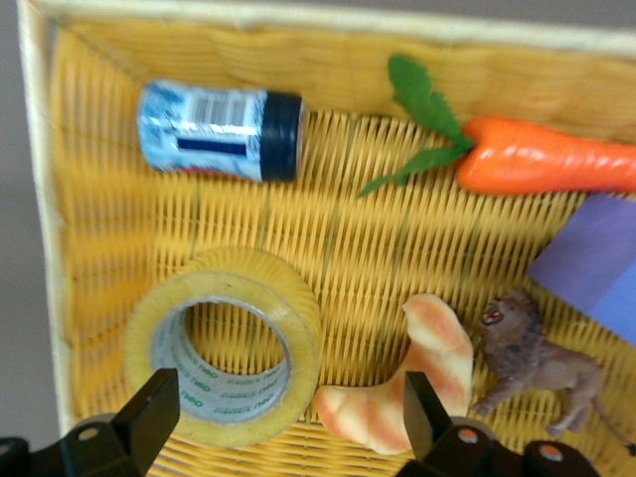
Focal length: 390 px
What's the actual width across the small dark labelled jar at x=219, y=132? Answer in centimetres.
About 4.2 centimetres.
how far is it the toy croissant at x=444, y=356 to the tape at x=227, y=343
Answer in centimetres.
About 14.7 centimetres.
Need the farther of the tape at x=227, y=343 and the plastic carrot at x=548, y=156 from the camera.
The tape.
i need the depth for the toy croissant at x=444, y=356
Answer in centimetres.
About 23.1 centimetres.
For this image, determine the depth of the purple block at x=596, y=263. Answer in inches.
About 7.7 inches.
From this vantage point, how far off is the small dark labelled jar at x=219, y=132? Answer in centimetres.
About 18.8 centimetres.
